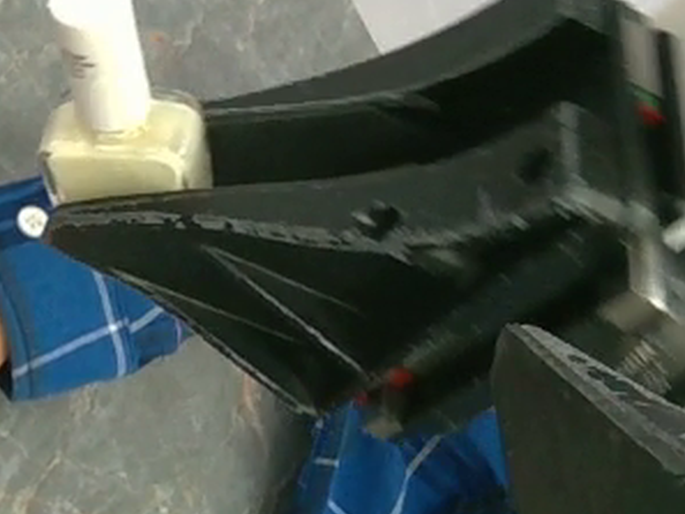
> Along the viewing direction, how far away is the spot at pixel <10, 478>?
About 0.379 m
> Could you estimate how far the spot at pixel <570, 229> is from the camera?
About 0.177 m
> What is the depth value of the spot at pixel <33, 434>?
About 0.394 m
> camera to the spot at pixel <314, 459> distance pls
About 0.492 m
> If you measured from the camera, would the spot at pixel <570, 300> or the spot at pixel <86, 240> be closer?
The spot at pixel <570, 300>
> Checking: how far is the spot at pixel <252, 397> from my camera right now?
About 0.511 m
> For the log: distance between the spot at pixel <33, 434> and the spot at pixel <86, 240>?
About 0.201 m
